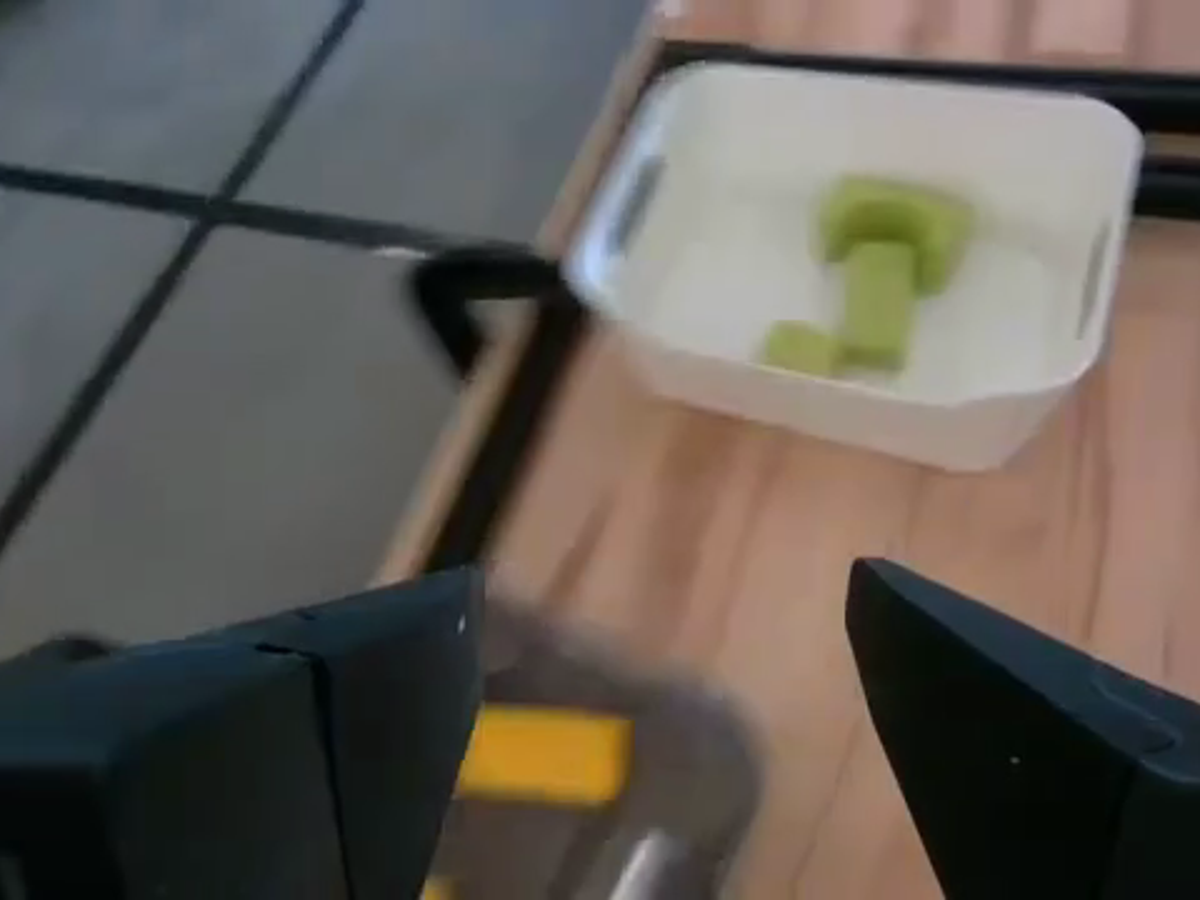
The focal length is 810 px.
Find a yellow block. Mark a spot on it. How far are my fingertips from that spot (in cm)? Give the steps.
Where the fingertips would meet: at (667, 600), depth ≈ 11.0 cm
Yellow block: at (548, 753), depth ≈ 30.1 cm
Ahead = object depth − fingertip depth = 30.1 − 11.0 = 19.1 cm
Right of the fingertips ≈ -2.7 cm
Down from the fingertips ≈ 9.1 cm
Straight-line distance = √(ahead² + right² + down²) = √(19.1² + (-2.7)² + 9.1²) = 21.3 cm
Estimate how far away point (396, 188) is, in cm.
178.9
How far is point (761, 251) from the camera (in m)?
0.405
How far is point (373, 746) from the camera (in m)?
0.071
